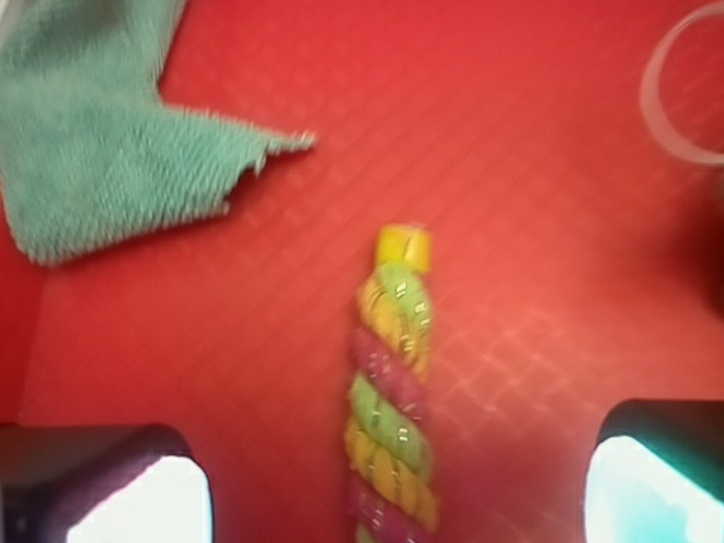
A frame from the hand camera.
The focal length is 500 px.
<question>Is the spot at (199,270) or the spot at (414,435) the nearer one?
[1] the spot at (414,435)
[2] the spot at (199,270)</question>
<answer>1</answer>
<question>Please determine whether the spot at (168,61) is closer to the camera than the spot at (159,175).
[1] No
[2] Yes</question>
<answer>1</answer>
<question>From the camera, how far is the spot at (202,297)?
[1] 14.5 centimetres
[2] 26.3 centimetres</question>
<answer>1</answer>
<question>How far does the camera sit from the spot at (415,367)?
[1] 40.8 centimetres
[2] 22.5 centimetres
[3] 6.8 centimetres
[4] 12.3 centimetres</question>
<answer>4</answer>
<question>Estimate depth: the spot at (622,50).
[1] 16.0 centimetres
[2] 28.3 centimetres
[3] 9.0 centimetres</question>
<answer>1</answer>
